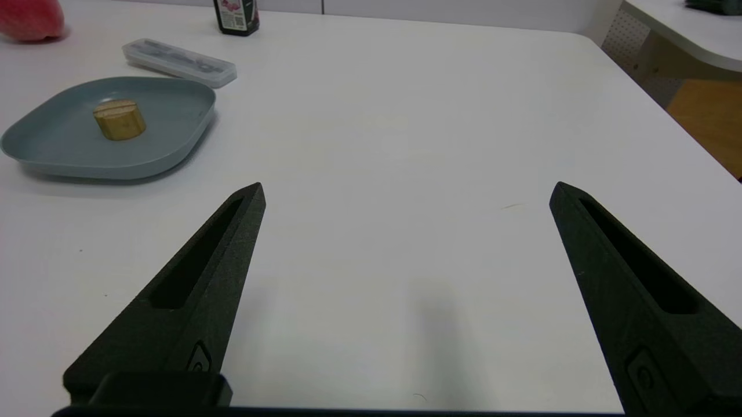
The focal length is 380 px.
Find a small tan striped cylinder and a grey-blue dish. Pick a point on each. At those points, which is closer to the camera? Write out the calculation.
Small tan striped cylinder: at (119, 119), depth ≈ 29.7 cm
Grey-blue dish: at (168, 109), depth ≈ 33.9 cm
Comparison: 29.7 < 33.9
Closer: small tan striped cylinder
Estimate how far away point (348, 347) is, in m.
0.193
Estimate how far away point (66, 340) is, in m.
0.187
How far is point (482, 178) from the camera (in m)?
0.299
